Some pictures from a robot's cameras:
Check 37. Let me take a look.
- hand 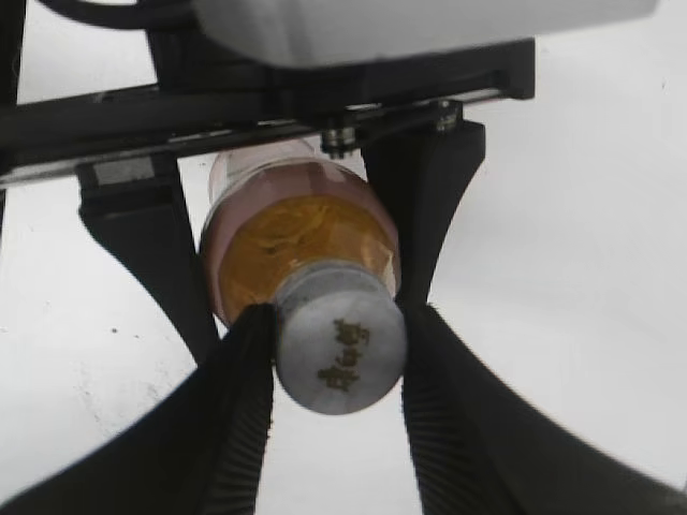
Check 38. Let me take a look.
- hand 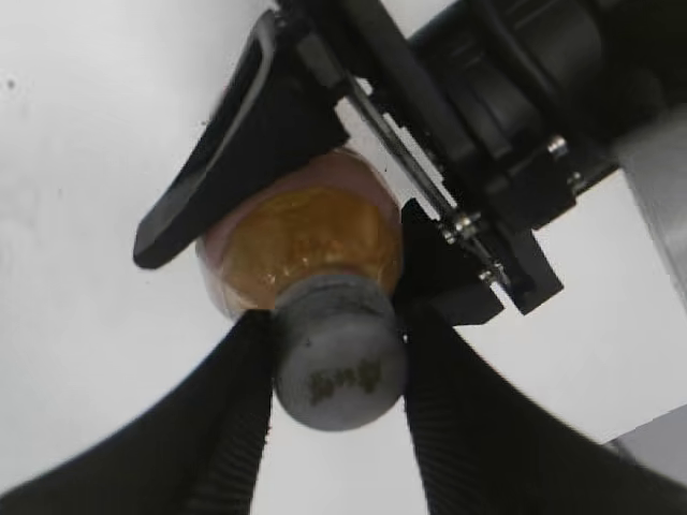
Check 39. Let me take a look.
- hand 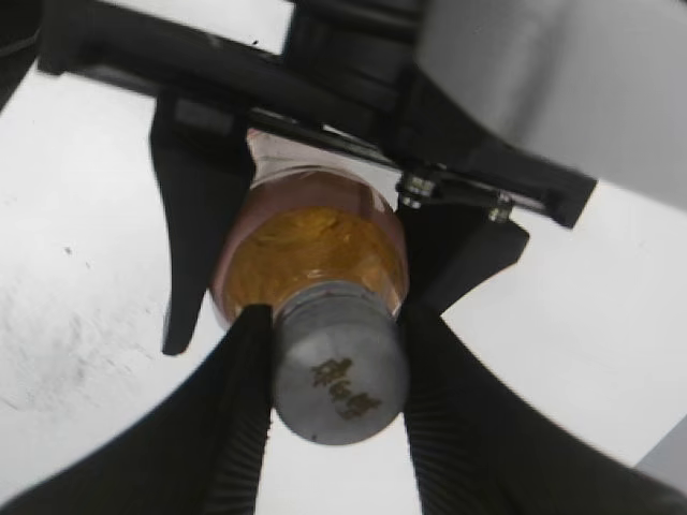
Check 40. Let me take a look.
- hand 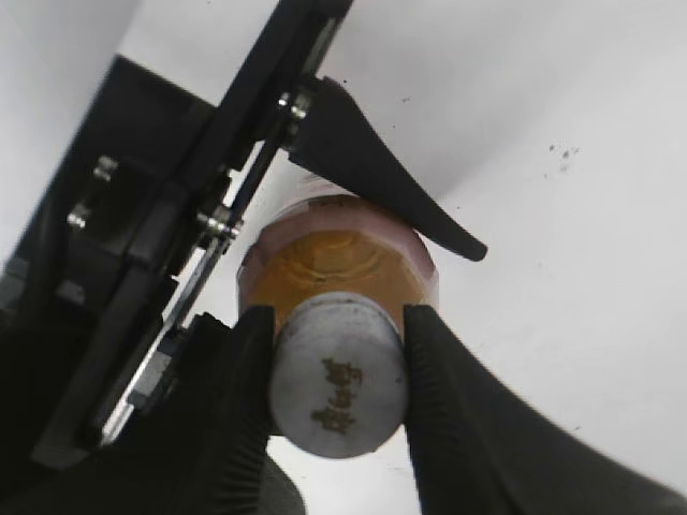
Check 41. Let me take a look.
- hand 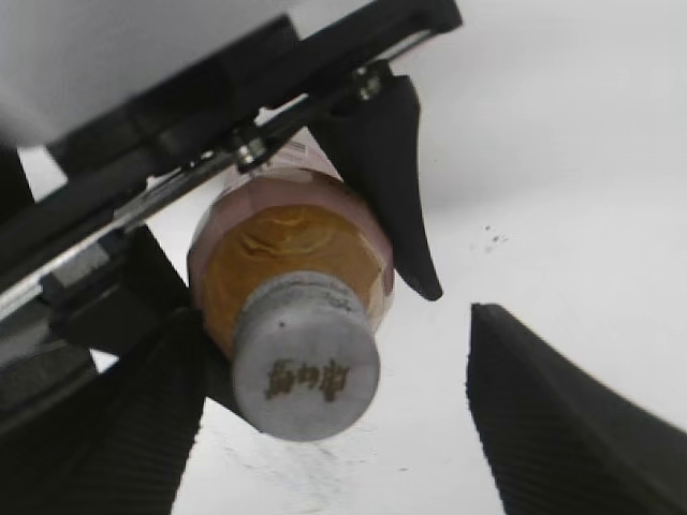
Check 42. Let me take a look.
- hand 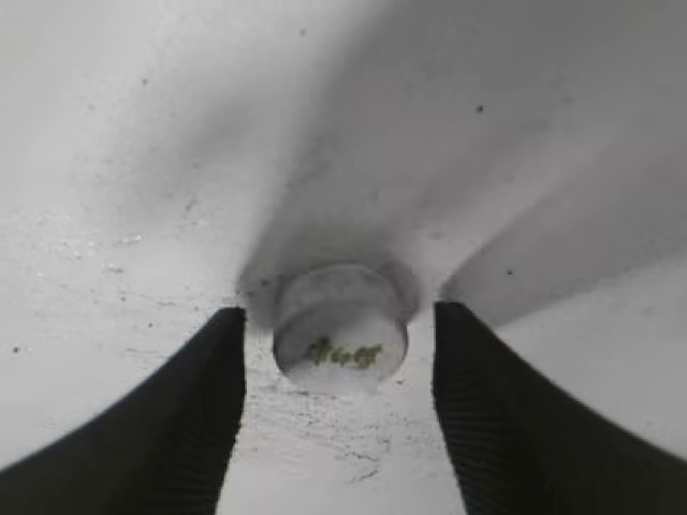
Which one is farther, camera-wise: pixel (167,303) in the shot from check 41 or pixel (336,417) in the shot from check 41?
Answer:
pixel (167,303) in the shot from check 41
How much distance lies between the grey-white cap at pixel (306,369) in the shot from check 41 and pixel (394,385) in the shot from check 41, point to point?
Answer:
about 266 mm
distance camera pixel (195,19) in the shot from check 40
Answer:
about 298 mm
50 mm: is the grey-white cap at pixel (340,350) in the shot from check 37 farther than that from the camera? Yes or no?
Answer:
yes
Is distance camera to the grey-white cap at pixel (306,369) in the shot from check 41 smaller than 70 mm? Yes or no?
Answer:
no
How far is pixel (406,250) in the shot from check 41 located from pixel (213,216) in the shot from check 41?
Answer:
about 57 mm
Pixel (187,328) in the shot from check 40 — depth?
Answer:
about 157 mm
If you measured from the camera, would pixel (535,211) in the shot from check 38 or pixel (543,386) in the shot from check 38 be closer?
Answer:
pixel (535,211) in the shot from check 38
